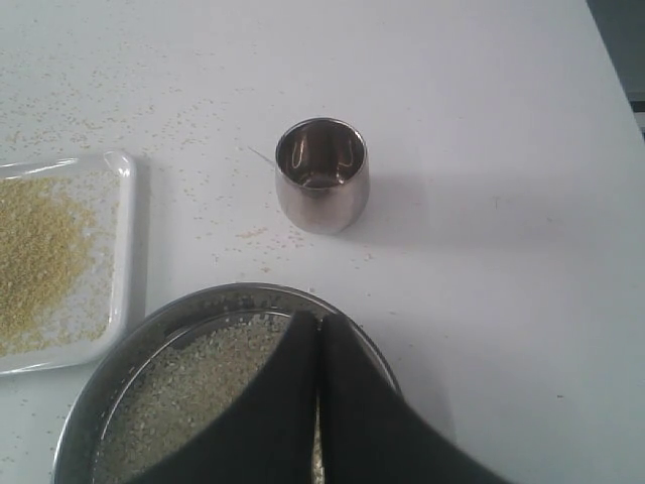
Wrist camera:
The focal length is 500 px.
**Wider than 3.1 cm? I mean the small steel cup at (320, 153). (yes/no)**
yes

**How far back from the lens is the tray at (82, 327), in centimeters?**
38.6 cm, roughly.

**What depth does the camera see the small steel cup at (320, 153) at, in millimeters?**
Depth: 405 mm.

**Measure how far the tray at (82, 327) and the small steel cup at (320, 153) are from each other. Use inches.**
About 9.1 in apart.

